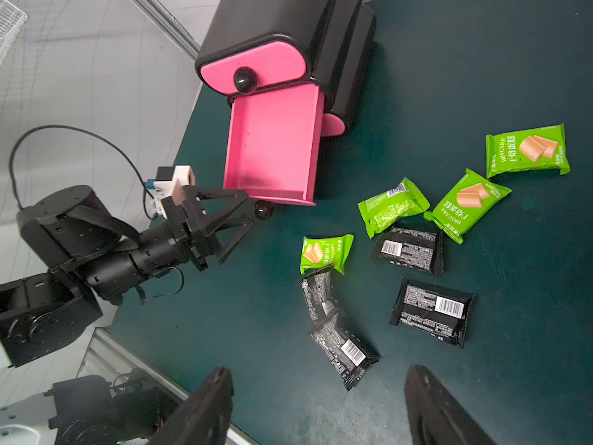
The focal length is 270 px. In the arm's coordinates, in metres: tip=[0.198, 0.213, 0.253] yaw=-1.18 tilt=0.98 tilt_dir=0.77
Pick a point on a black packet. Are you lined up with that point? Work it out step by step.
Black packet: at (433, 307)
Spot straight below the gripper: (423, 371)
Error right in the picture ≈ 0.022 m
Error up in the picture ≈ 0.060 m
Picture right, in the arm's axes = (cos(yaw), sin(yaw)) = (cos(-1.18), sin(-1.18)) = (0.381, -0.925)
Picture up, in the arm's axes = (-sin(yaw), cos(yaw)) = (0.925, 0.381)
Move = error right × picture right + error up × picture up = 0.022 × (0.381, -0.925) + 0.060 × (0.925, 0.381) = (0.064, 0.003) m
New position = tip + move = (0.198, 0.213) + (0.064, 0.003) = (0.262, 0.216) m
Length of the move = √(0.064² + 0.003²) = 0.064 m
Lined up (within 0.02 m)? 0.064 ≥ 0.02, so no
